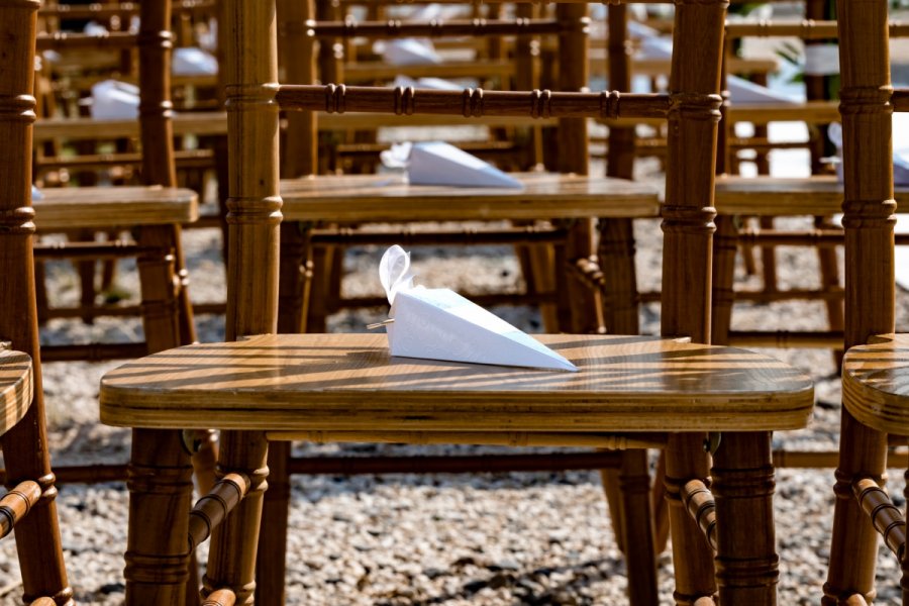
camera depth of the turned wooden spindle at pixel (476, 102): 140 cm.
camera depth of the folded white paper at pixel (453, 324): 124 cm.
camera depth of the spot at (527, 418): 114 cm.
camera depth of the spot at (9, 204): 134 cm.
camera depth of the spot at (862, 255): 136 cm.
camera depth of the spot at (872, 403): 114 cm.
